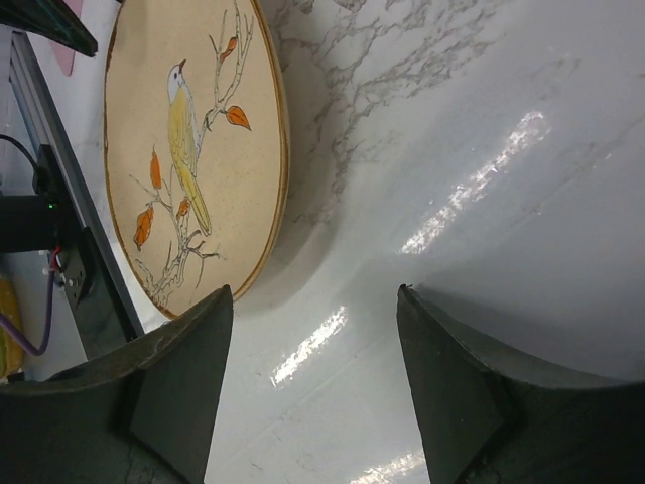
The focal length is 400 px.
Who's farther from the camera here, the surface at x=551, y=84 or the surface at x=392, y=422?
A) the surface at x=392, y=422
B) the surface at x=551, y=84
A) the surface at x=392, y=422
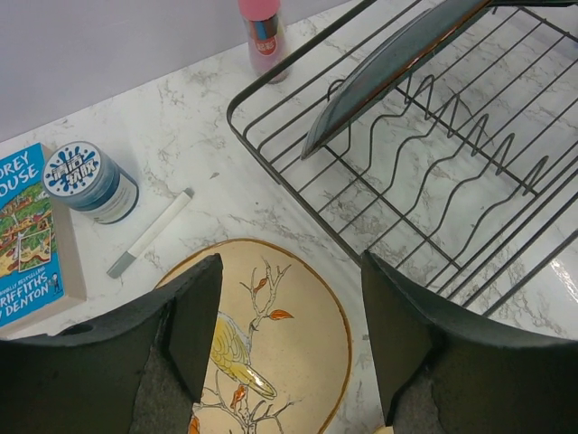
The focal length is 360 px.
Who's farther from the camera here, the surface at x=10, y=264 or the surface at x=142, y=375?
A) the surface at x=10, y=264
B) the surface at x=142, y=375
A) the surface at x=10, y=264
